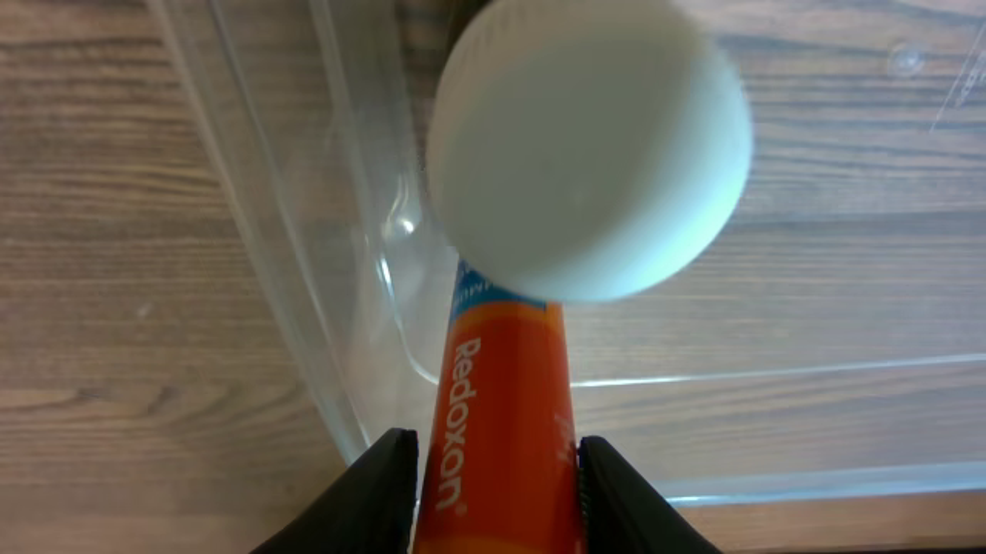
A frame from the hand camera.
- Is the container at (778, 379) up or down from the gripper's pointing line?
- Move down.
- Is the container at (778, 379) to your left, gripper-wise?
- no
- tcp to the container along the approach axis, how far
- 12.5 cm ahead.
